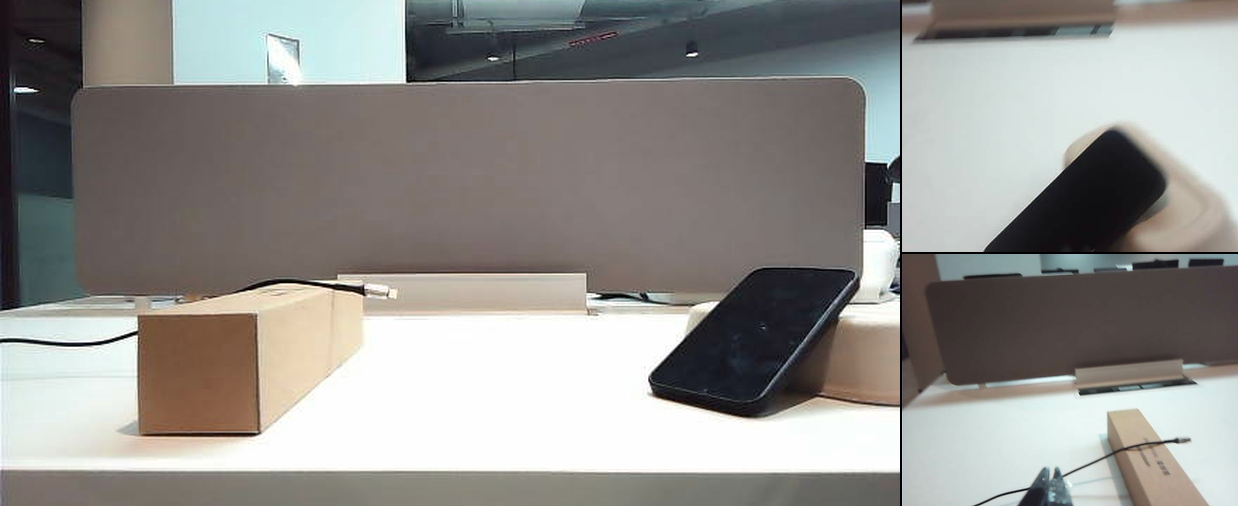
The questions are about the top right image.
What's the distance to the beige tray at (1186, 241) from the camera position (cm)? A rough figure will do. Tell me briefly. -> Close to 27 cm.
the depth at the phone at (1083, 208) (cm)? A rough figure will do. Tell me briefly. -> 30 cm or so.
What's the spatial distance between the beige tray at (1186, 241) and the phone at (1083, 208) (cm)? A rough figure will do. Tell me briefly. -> Around 8 cm.
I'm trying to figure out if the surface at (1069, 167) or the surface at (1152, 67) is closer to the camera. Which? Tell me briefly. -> The surface at (1069, 167), it seems.
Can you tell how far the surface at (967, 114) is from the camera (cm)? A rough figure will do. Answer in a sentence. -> I'd say 53 cm.
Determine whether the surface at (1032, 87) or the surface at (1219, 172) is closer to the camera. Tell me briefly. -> The surface at (1219, 172), I think.
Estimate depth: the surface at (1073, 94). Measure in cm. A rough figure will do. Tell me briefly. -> 52 cm from the camera.
